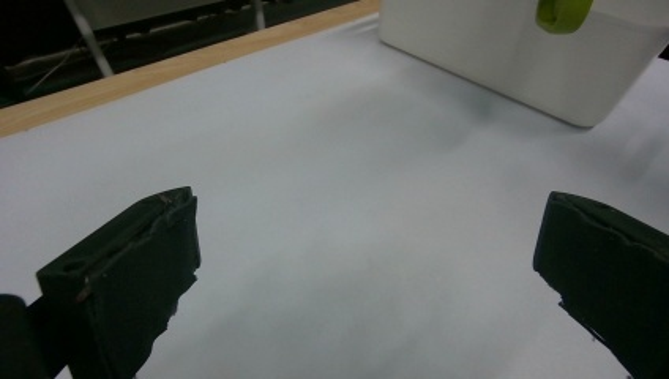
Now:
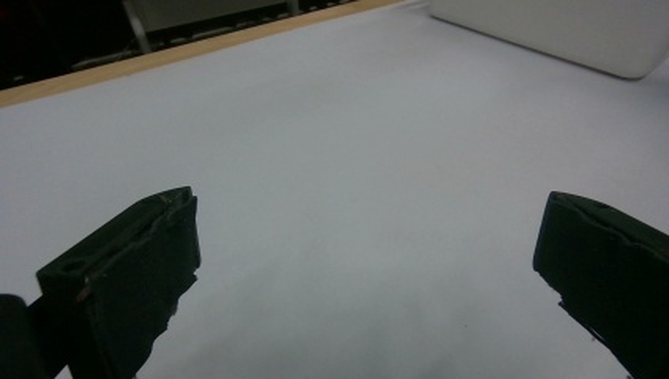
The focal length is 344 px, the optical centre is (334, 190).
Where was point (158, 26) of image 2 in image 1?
[108, 23]
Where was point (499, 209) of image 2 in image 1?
[435, 316]
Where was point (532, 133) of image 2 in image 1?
[478, 204]
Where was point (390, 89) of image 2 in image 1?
[329, 145]
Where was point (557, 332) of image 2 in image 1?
out of view
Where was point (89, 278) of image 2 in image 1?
on the gripper
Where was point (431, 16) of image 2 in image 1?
[382, 42]
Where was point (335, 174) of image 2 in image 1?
[254, 274]
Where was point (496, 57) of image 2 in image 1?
[447, 98]
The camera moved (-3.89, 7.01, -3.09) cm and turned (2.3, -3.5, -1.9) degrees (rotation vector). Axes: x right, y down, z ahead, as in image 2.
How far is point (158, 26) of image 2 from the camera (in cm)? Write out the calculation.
In image 1: (108, 23)
Lens distortion: small
With the camera's turn undone = (108, 23) rotated by (-2.3, 3.5, 1.9) degrees = (146, 39)
Parallax in y = 39 - 26 = 13 px
Pixels from centre = 39 - 190 = -151 px
Depth = (focal length * move down - pixels from centre * move ahead) / parallax = (344 * 7.01 - (-151) * (-3.09)) / 13 = (2411.44 - 466.59) / 13 = 1944.85 / 13 = 149.6 cm
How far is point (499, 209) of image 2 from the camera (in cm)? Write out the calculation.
In image 1: (435, 316)
Lens distortion: small
With the camera's turn undone = (435, 316) rotated by (-2.3, 3.5, 1.9) degrees = (455, 338)
Parallax in y = 338 - 209 = 129 px
Pixels from centre = 338 - 190 = 148 px
Depth = (focal length * move down - pixels from centre * move ahead) / parallax = (344 * 7.01 - 148 * (-3.09)) / 129 = (2411.44 - (-457.32)) / 129 = 2868.76 / 129 = 22.2 cm
